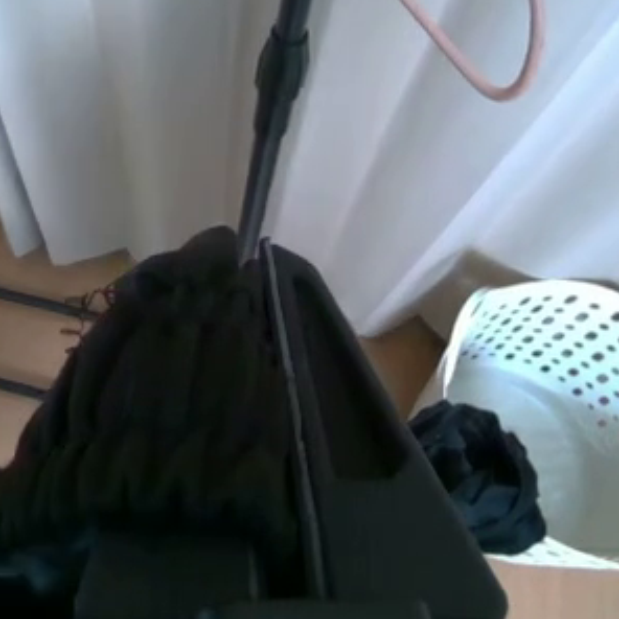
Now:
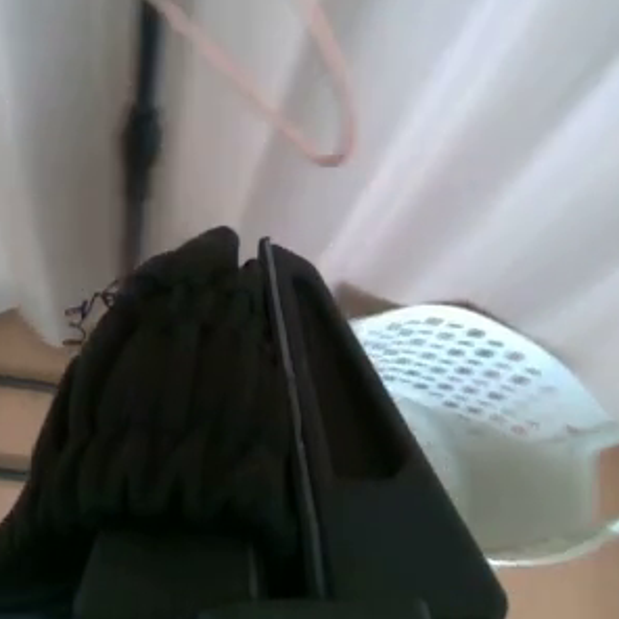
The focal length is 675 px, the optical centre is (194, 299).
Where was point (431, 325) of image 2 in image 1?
[568, 303]
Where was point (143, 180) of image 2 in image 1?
[281, 112]
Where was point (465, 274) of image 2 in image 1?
[614, 253]
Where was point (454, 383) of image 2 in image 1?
[587, 370]
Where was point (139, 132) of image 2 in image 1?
[281, 58]
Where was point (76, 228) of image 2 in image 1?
[195, 170]
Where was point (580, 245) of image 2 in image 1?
out of view
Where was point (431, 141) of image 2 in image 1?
[604, 91]
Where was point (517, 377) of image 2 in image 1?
out of view
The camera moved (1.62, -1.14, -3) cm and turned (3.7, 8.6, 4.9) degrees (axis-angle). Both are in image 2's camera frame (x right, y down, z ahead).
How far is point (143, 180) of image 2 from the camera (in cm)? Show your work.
In image 1: (281, 112)
Lens distortion: small
Without the rotation = (281, 112) rotated by (-3.7, -8.6, -4.9) degrees = (165, 157)
Shift in y = 157 - 180 = -23 px
Pixels from centre = 157 - 299 = -142 px
Depth = (focal length * move down - pixels from centre * move ahead) / shift = (675 * (-1.14) - (-142) * (-3)) / (-23) = (-769.5 - 426) / (-23) = -1195.5 / (-23) = 52.0 cm
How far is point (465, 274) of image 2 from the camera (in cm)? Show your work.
In image 1: (614, 253)
Lens distortion: too large to triangulate
Depth by eye ≈ 92.6 cm
